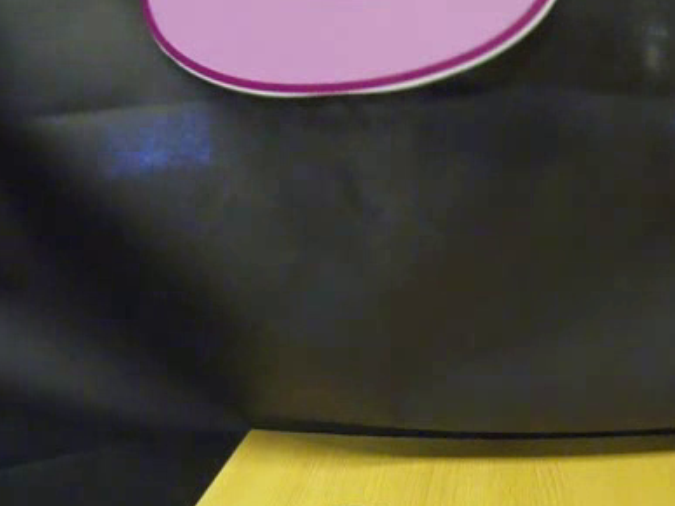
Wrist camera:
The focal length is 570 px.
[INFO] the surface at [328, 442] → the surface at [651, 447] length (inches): 8.8
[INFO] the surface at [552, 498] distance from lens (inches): 11.0
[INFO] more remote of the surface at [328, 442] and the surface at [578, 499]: surface at [328, 442]
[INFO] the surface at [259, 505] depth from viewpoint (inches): 12.5
